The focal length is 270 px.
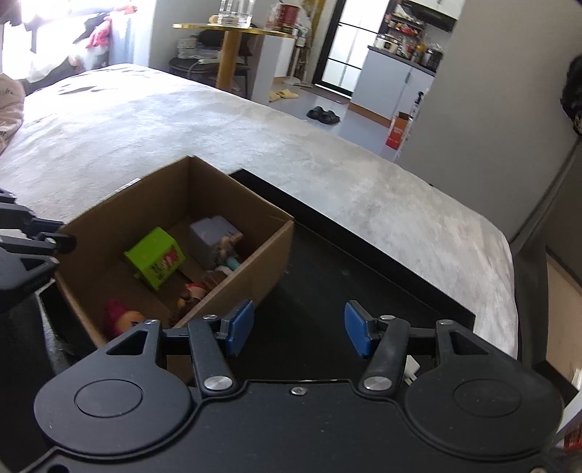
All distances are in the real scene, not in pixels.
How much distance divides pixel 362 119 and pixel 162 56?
178.6cm

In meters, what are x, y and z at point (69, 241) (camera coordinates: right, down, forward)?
(-0.190, 0.001, 0.165)

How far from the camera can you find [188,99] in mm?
659

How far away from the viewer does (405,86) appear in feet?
6.598

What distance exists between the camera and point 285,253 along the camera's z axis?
24.6cm

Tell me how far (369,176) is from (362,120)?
1.992 m

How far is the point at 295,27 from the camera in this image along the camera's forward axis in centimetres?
217.5

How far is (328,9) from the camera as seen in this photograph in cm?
218.5

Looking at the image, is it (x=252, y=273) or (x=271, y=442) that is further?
(x=252, y=273)

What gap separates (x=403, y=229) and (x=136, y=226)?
400 mm

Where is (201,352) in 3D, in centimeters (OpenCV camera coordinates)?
(-2.8, 3.2, 6.9)

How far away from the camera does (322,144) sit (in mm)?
610

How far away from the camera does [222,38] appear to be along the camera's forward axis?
4.269 feet

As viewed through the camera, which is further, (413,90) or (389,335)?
(413,90)

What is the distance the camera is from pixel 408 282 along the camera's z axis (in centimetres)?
31.5

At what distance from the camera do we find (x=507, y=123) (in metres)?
0.963

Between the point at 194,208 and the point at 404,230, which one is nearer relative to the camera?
the point at 194,208

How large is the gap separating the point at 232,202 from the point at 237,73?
1543 millimetres

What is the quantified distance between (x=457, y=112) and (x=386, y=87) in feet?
4.157

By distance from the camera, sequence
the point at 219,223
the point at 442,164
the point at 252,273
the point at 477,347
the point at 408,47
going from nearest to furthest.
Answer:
the point at 477,347, the point at 252,273, the point at 219,223, the point at 442,164, the point at 408,47

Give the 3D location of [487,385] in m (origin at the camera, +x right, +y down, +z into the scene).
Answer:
(0.046, 0.035, 0.047)

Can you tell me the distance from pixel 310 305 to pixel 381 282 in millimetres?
102

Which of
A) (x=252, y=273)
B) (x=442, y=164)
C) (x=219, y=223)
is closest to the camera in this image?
(x=252, y=273)
